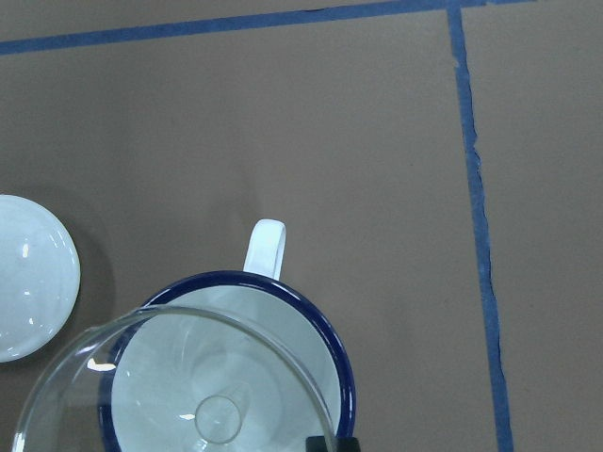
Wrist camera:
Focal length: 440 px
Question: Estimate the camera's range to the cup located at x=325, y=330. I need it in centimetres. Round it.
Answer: 19 centimetres

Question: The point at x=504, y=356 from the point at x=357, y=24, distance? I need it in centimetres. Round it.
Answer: 24 centimetres

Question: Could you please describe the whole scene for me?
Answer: The view looks down on a plain grey-brown surface marked with blue lines along the top and right. In the lower left, a clear, curved object overlaps a white mug with a dark blue rim, whose handle points upward. A white round item is partly visible at the left edge, while much of the remaining surface is empty.

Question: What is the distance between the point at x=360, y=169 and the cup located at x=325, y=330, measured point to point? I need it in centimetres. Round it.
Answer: 13 centimetres

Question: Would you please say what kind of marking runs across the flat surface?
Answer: Blue tape-like lines

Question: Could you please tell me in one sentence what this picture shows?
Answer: It shows a white mug with a dark blue rim on a grey-brown surface, with a clear, rounded transparent object in front of it and a white round item at the left edge.

